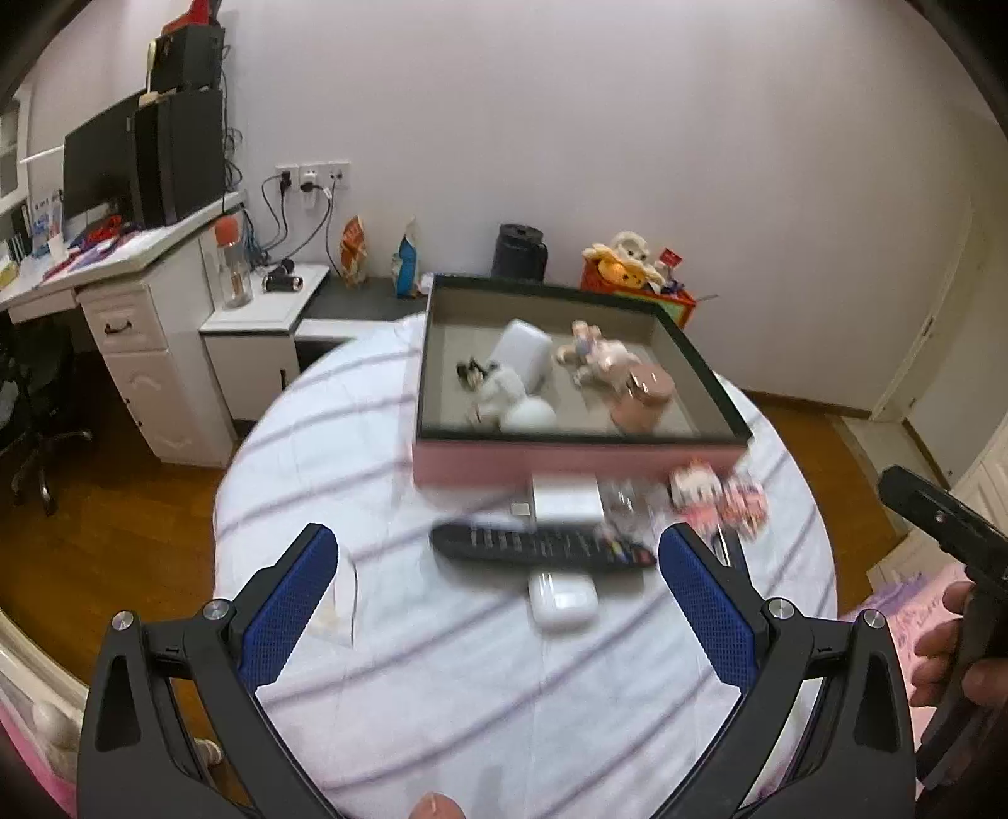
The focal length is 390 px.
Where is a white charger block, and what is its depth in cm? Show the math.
Position in the image: (523, 348)
Opposite edges: (498, 341), (548, 369)
Size in pixels = √((548 − 498)² + (369 − 341)²) = 57 px
Physical size ≈ 5.1 cm
Distance from the camera = focal length × physical size / size in pixels = 390 × 5.1 / 57 = 34.9 cm
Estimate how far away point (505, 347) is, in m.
0.342
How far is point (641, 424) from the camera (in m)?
0.329
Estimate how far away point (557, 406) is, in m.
0.354
